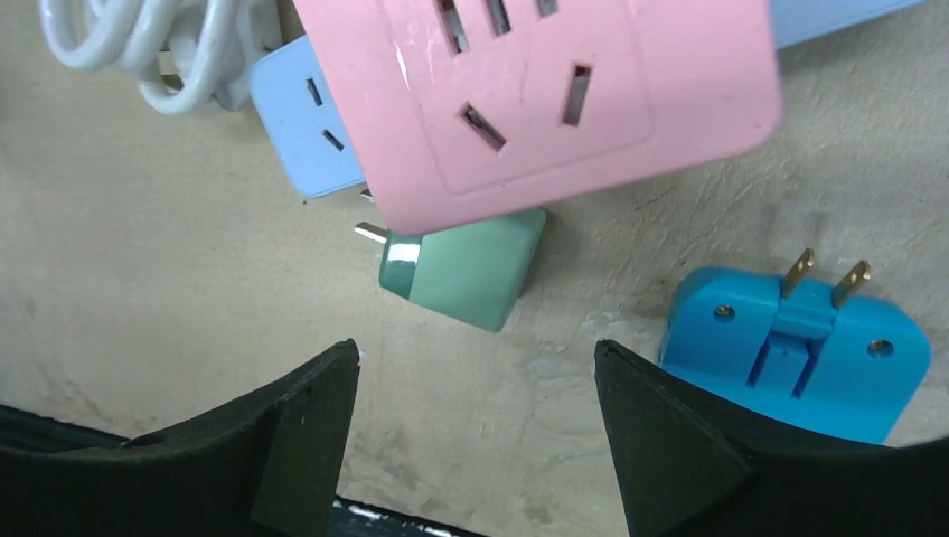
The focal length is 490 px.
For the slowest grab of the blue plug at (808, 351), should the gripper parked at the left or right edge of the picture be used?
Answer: left
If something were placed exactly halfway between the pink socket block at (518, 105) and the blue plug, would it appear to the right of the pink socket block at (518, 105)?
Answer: yes
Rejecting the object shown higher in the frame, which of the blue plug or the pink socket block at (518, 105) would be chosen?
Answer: the blue plug
